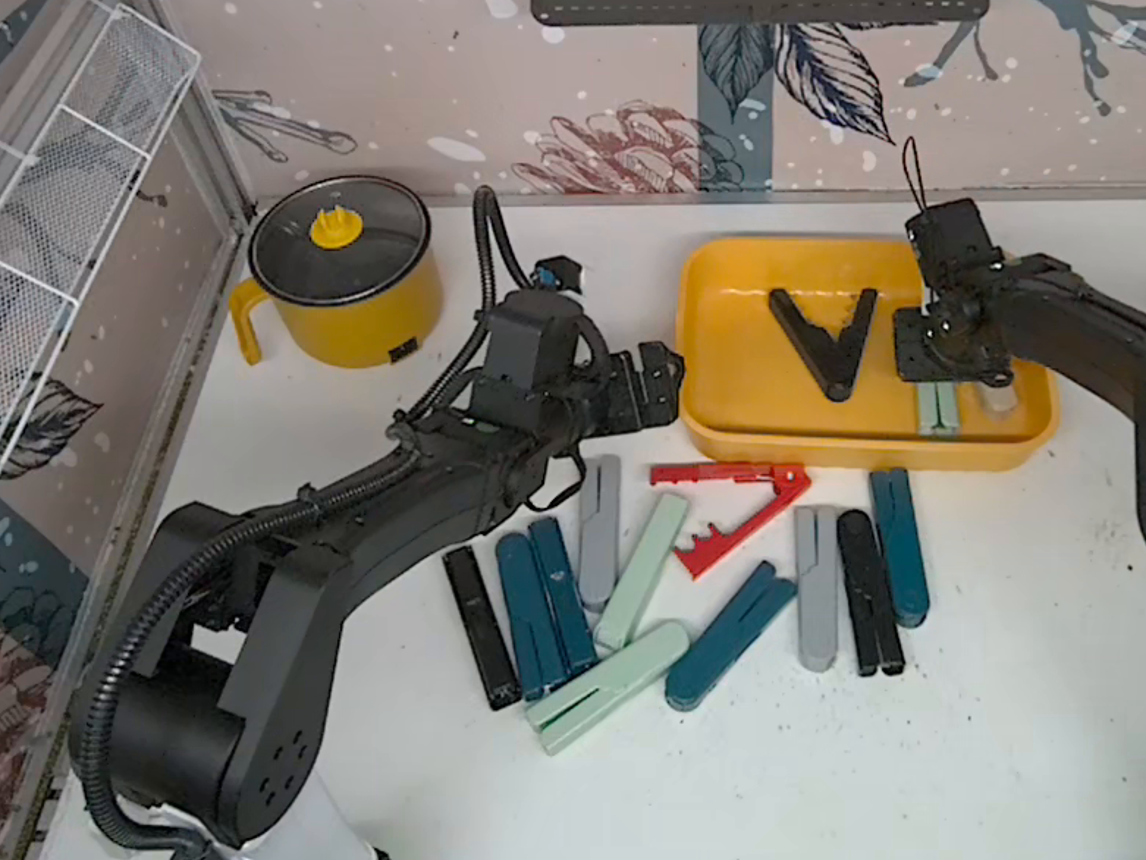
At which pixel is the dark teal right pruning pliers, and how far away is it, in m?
(895, 517), 0.951 m
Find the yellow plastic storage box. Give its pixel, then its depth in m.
(747, 399), 1.054 m
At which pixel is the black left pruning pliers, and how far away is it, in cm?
(473, 595), 90.0 cm
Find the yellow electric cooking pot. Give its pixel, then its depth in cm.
(347, 266), 101.8 cm
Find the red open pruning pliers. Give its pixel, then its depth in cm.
(713, 549), 93.9 cm
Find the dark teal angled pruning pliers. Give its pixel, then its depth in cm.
(763, 592), 91.0 cm
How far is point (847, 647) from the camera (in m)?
0.888
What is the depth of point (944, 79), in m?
1.165
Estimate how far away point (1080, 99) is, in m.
1.185
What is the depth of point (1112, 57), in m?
1.140
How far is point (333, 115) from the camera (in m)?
1.193
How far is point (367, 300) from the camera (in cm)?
99.0
